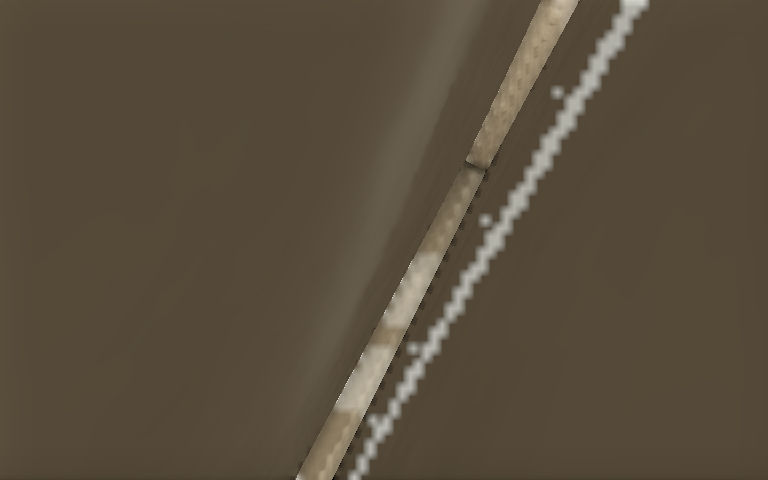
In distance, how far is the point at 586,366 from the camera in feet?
0.318

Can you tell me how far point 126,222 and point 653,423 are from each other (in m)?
0.082

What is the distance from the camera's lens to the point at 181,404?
0.547 ft

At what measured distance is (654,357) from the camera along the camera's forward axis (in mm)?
75

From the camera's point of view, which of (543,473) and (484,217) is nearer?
(543,473)

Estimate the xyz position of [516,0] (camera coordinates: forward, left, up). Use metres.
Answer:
(0.618, -0.150, 0.270)

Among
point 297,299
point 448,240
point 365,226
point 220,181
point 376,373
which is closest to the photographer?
point 220,181

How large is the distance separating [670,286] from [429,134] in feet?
1.239

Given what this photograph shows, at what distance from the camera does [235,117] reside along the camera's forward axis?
10.8 centimetres

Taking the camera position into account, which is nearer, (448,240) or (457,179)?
(448,240)

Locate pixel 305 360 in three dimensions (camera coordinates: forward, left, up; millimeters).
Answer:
(400, 57, -88)

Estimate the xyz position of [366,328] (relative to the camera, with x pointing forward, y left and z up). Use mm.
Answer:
(1036, 33, -167)

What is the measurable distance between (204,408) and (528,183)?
0.237 metres

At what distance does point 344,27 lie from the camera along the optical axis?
0.464 ft

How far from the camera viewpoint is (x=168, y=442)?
173mm

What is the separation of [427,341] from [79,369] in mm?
435

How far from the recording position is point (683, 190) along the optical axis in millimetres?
94

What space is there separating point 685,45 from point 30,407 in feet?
0.540

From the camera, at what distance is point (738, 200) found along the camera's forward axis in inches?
2.91

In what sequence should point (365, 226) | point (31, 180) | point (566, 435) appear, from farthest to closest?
point (365, 226) → point (566, 435) → point (31, 180)

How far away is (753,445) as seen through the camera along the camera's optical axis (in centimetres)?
4.9

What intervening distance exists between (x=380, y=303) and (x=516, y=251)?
84.2 centimetres

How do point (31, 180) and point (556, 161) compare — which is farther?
point (556, 161)
